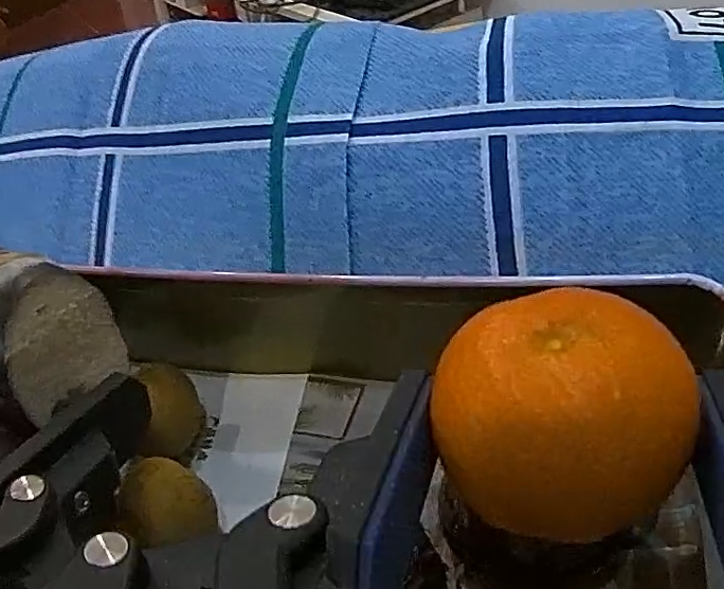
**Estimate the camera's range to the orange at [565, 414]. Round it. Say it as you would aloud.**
nine centimetres

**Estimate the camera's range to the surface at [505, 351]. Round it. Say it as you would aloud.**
ten centimetres

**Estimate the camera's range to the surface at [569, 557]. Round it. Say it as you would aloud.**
thirteen centimetres

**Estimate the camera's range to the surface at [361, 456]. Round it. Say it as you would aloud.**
ten centimetres

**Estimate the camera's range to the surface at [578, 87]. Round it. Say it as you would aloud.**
nineteen centimetres

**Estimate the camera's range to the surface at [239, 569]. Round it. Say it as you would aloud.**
seven centimetres

